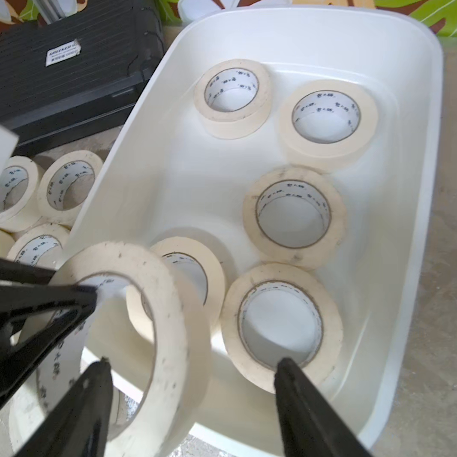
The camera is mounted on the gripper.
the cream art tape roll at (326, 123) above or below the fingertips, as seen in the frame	Above
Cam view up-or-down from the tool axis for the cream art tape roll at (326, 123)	Up
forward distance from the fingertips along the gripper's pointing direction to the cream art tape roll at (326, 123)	35.4 centimetres
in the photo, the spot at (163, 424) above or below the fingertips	Below
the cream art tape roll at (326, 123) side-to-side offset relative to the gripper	19.0 centimetres to the right
